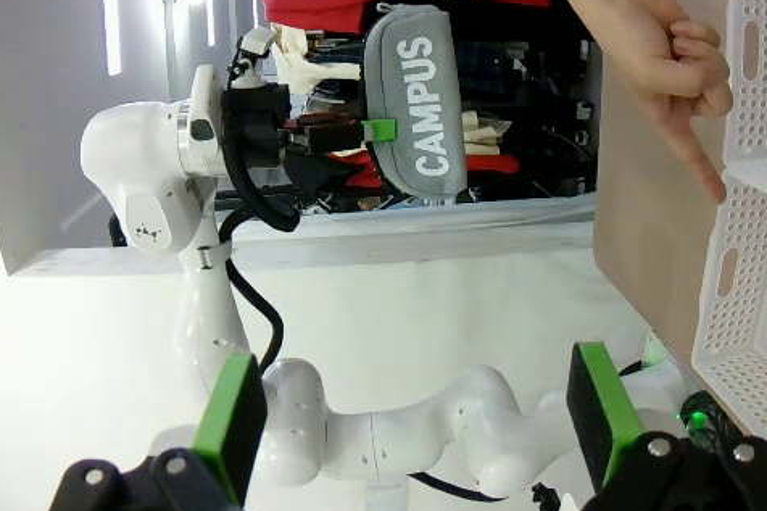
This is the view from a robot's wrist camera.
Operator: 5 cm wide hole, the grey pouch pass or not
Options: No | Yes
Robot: No
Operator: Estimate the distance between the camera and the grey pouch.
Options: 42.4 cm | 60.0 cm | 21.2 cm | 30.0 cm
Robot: 60.0 cm
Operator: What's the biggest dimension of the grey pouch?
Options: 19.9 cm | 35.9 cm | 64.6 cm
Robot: 19.9 cm
